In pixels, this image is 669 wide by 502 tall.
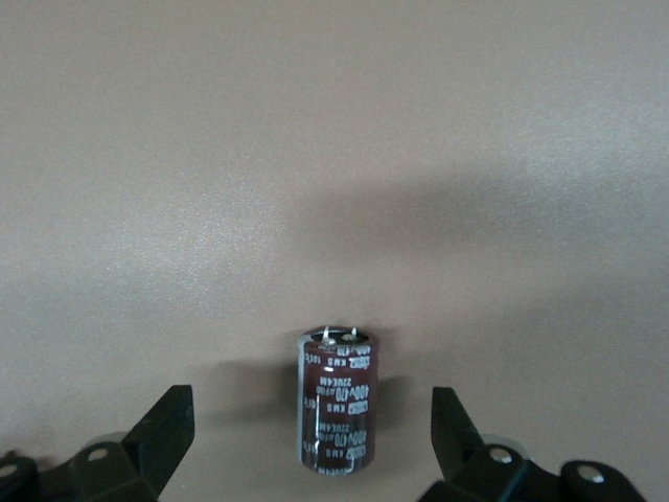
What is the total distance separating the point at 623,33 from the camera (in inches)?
6.07

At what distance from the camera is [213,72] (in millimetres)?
163

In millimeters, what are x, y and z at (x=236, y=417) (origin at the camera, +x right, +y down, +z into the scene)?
(-43, 69, 171)

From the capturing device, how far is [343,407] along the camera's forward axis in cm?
13.9

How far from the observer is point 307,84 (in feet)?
0.53

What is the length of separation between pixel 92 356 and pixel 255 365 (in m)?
0.07

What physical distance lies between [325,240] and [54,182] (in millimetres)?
117

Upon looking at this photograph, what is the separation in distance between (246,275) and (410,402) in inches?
3.37

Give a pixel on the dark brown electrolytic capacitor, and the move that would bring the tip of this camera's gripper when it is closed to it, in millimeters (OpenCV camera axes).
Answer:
(337, 404), offset (10, -11, -26)

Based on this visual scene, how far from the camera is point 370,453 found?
0.15 m

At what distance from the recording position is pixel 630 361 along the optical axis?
0.16 meters

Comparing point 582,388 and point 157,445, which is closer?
point 157,445

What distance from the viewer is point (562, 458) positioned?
6.50 inches

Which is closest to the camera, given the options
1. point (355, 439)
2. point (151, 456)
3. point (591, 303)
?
point (151, 456)

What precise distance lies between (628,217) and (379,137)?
0.10 m

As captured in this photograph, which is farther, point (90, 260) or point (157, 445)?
point (90, 260)

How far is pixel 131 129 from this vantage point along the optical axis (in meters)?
0.17

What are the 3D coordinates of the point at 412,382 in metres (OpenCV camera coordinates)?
(0.031, 0.052, 0.167)
